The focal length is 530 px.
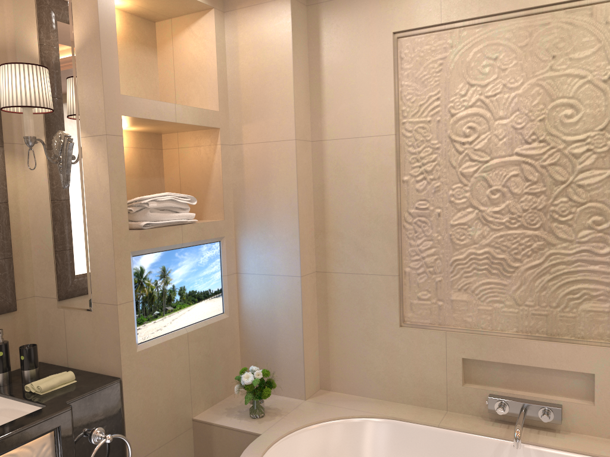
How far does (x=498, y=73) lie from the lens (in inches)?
84.9

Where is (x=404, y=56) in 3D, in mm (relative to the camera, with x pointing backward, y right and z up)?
(-2335, 441, 762)

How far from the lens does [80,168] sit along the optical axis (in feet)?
6.65

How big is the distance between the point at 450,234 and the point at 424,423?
82cm

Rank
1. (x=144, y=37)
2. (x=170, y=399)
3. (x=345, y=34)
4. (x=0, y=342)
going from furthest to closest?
(x=144, y=37) → (x=345, y=34) → (x=170, y=399) → (x=0, y=342)

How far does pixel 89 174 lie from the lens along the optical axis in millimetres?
2011

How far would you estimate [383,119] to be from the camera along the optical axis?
7.80ft

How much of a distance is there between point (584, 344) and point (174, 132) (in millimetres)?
2071

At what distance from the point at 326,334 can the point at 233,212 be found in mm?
761

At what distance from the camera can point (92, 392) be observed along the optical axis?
190 centimetres

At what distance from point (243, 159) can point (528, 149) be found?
4.22ft

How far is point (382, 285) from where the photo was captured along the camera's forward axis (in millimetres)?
2454

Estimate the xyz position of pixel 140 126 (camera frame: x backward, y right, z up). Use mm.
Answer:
(-2362, -736, 457)

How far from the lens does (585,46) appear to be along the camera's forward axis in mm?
2001

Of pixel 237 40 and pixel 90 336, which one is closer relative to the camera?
pixel 90 336

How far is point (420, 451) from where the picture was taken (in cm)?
223

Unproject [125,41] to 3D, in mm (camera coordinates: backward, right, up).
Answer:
(-2507, -852, 889)

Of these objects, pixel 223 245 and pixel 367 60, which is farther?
pixel 223 245

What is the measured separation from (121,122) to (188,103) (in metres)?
0.66

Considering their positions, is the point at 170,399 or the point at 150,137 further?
the point at 150,137

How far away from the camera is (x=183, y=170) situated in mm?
2673

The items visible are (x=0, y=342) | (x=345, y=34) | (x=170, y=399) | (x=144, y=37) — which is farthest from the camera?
(x=144, y=37)

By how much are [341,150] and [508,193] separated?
30.4 inches
